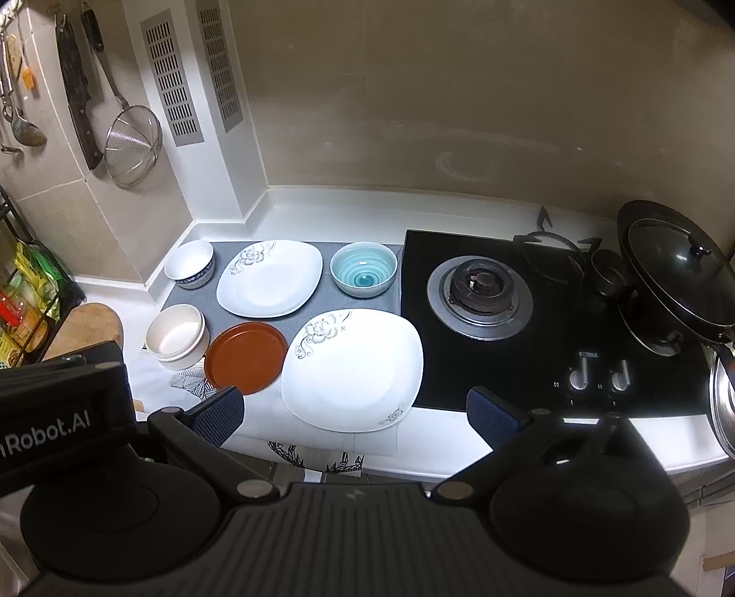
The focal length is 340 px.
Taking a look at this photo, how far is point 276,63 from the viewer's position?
557mm

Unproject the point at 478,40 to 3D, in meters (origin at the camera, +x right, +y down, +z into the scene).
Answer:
(0.221, -0.489, 0.460)

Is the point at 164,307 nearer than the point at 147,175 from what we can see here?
No

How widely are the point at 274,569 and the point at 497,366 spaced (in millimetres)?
540

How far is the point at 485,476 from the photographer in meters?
0.062

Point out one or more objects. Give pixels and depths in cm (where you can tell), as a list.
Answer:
- lidded wok (675, 275)
- teal bowl (363, 269): 65.0 cm
- black gas hob (505, 299): 56.5 cm
- smaller white flowered plate (269, 278): 66.2 cm
- large white flowered plate (351, 369): 52.9 cm
- brown round plate (245, 358): 54.2 cm

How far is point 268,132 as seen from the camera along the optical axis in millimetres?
688

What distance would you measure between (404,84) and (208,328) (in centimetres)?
60.0

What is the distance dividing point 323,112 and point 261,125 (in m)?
0.150

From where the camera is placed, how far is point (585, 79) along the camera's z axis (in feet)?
1.477

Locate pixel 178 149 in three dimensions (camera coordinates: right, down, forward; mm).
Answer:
(-376, -329, 596)

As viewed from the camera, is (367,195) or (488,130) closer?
(488,130)

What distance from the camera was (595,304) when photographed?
575 mm

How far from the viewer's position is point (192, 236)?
747 mm

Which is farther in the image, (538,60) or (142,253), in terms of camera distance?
(142,253)

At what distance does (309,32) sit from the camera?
0.500 m

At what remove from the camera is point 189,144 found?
1.917ft

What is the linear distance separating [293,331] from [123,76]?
0.593 m
